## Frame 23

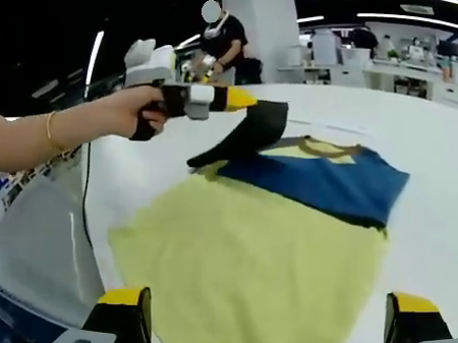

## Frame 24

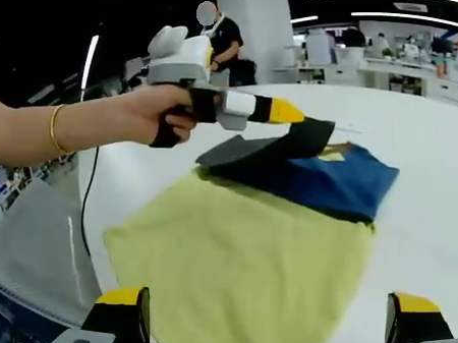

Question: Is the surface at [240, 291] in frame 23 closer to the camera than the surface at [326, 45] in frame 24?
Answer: yes

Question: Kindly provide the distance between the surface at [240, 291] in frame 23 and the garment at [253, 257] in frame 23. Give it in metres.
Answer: 0.044

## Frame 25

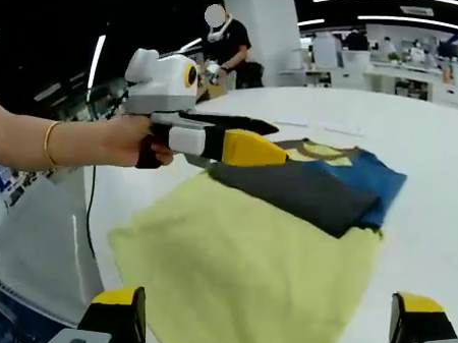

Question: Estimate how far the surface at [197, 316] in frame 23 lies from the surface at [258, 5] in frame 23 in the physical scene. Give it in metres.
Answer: 3.269

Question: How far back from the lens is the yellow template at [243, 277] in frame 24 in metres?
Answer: 0.200

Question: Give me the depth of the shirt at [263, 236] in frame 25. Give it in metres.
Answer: 0.246

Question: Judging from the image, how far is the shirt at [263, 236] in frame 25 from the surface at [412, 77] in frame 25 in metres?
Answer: 2.338

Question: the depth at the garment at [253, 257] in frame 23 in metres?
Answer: 0.220

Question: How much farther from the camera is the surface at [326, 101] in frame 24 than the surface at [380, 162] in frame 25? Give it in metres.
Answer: 0.375

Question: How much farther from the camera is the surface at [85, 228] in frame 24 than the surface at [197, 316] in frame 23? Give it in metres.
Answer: 0.204

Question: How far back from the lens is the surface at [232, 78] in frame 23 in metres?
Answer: 1.616

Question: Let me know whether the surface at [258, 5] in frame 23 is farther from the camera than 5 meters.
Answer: no

